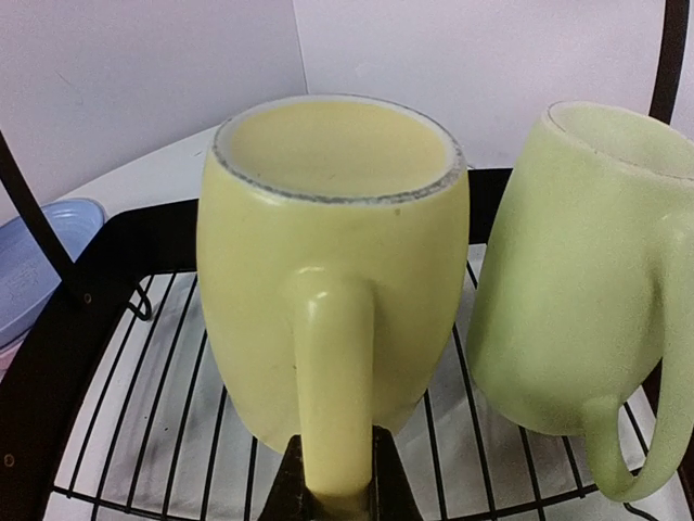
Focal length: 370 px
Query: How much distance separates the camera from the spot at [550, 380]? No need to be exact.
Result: 9 cm.
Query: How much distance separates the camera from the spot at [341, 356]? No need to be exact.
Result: 6 cm.
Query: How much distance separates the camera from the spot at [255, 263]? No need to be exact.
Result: 7 cm.
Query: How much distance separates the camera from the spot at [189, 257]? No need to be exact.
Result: 21 cm.
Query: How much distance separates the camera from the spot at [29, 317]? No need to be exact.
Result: 19 cm.
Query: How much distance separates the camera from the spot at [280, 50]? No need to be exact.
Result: 53 cm.
